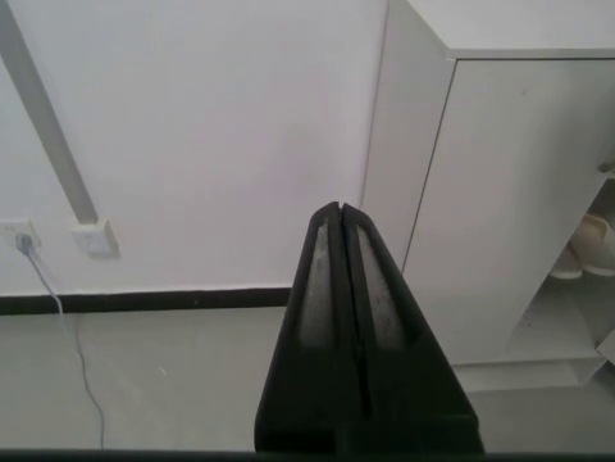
Is the cabinet at <513, 193> less than 45 inches away from where the picture was taken?
(A) Yes
(B) No
Answer:
A
What's the camera depth reading for pixel <537, 379>?
(A) 37.0 inches
(B) 56.4 inches
Answer:
A
Estimate how far from the lens pixel <588, 116> is.
(A) 17.7 inches
(B) 11.0 inches
Answer:
A
Between the cabinet at <513, 193> and pixel <5, 153>, what's the distance?
(A) 8.7 inches
(B) 13.4 inches
(C) 32.0 inches
(D) 20.7 inches
Answer:
C
For this photo, is pixel <560, 343> or pixel <5, 153> closer to the camera?
(A) pixel <5, 153>
(B) pixel <560, 343>
Answer:
A
Is pixel <611, 150> further away from the camera than pixel <187, 398>?
(A) Yes
(B) No
Answer:
B
